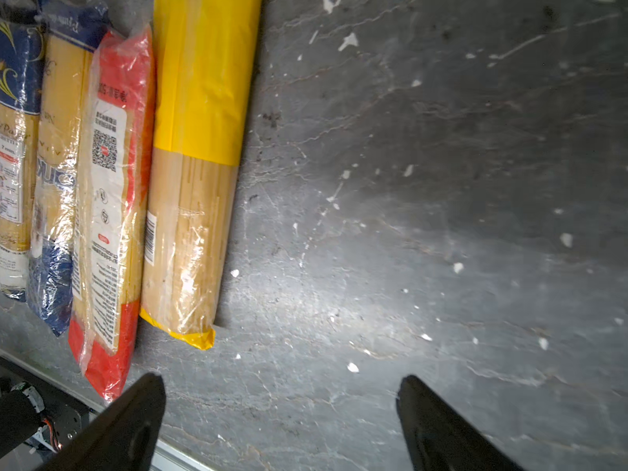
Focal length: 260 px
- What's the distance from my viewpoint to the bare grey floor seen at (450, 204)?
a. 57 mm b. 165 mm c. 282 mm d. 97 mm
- b
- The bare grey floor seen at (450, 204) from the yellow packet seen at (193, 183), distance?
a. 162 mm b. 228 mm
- a
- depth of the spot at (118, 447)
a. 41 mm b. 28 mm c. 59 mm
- c
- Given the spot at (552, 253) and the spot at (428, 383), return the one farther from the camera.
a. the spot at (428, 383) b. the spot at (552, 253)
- a
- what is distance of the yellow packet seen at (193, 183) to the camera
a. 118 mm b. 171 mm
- b
